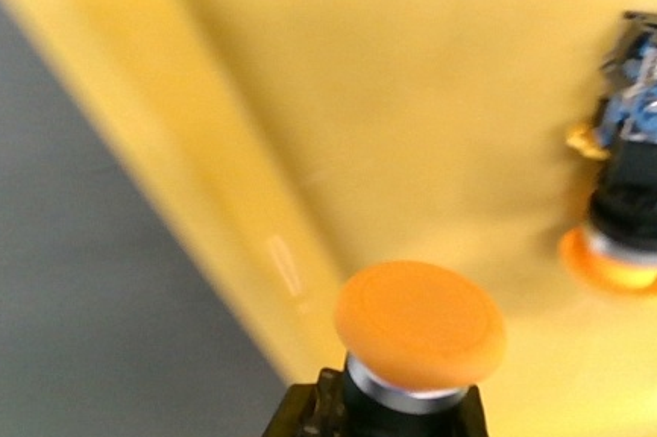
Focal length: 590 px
Operator: width check, the orange-yellow capped button @ (419, 328) vs 9 cm: is it wider
Answer yes or no.
Robot: no
Operator: What's the z-distance of the orange-yellow capped button @ (419, 328) from the camera? Report lengths in centimeters. Roughly is fine. Digits only.
Robot: 13
